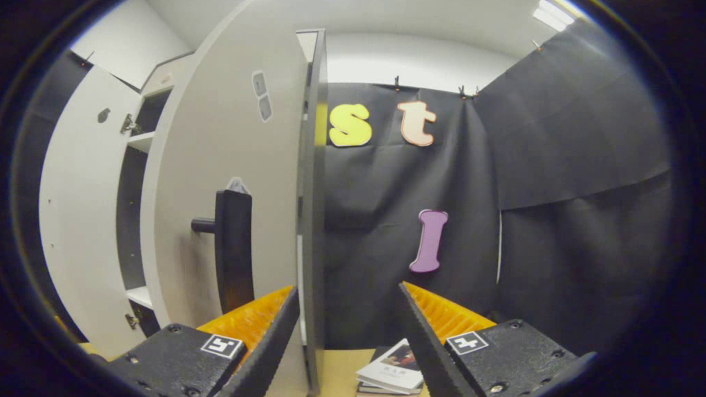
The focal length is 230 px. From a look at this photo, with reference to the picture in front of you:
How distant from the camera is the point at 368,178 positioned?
90.4cm

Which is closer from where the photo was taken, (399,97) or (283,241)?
(283,241)

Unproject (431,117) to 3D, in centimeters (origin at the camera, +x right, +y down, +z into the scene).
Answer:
(38.9, -44.8, 97.4)

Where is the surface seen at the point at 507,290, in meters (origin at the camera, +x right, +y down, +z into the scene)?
(0.701, 0.461, 0.729)

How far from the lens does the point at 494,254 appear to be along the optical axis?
823 mm

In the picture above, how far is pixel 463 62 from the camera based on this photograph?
1.122 metres

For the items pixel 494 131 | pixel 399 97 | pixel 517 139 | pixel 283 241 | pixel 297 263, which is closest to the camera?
pixel 283 241

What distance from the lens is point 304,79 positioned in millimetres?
358

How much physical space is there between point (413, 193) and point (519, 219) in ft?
1.608

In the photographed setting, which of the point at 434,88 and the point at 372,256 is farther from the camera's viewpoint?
the point at 434,88

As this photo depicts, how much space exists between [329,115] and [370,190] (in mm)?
444

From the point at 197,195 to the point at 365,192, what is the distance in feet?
2.567

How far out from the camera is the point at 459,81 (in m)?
1.063

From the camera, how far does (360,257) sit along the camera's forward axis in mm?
842

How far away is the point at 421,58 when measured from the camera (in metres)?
1.126

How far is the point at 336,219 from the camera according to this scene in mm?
870

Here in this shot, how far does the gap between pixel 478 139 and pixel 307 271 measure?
3.368 ft

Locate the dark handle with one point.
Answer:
[233, 253]
